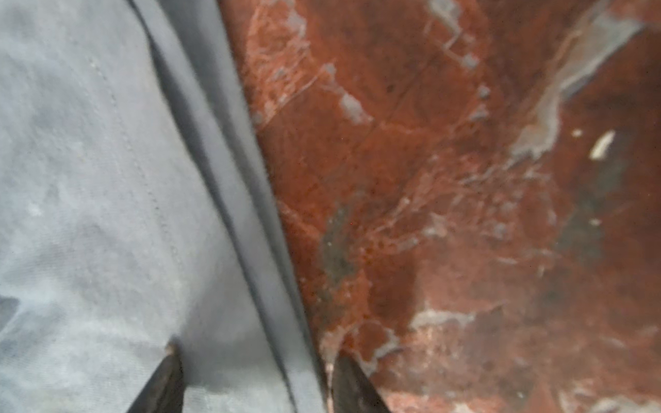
[request] From this vantage point, how far off is the point at column 500, row 64?
(A) 8.0 cm (B) 33.0 cm (C) 20.6 cm (D) 12.8 cm
[reply] (A)
[request] If I'm looking through this camera, how far away is the point at column 316, row 63?
(A) 4.7 cm (B) 7.8 cm
[reply] (B)
[request] Judge whether the point at column 49, row 265 lies more than 6.4 cm away from the camera.
(A) Yes (B) No
[reply] (A)
[request] Can you tell how far the point at column 507, row 124 is from the camera?
(A) 8.4 cm (B) 5.2 cm (C) 2.0 cm (D) 3.2 cm
[reply] (A)
[request] Give me the depth of the point at column 278, row 6.
(A) 7.4 cm (B) 2.6 cm (C) 12.3 cm (D) 4.4 cm
[reply] (A)
[request] What depth does the camera see the point at column 404, row 188 at?
(A) 4.2 cm (B) 8.8 cm
[reply] (B)
